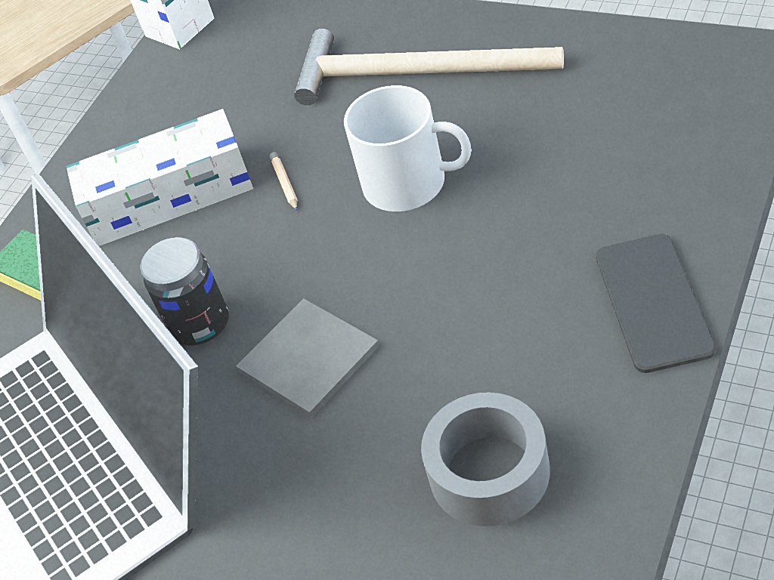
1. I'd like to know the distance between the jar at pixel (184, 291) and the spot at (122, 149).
0.26 m
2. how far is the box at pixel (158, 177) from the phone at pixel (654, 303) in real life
0.55 m
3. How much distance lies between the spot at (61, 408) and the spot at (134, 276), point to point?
0.18 m
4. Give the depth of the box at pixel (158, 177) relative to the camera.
1.37 m
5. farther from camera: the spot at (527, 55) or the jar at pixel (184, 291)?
the spot at (527, 55)
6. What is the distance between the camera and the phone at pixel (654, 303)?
1.20 m
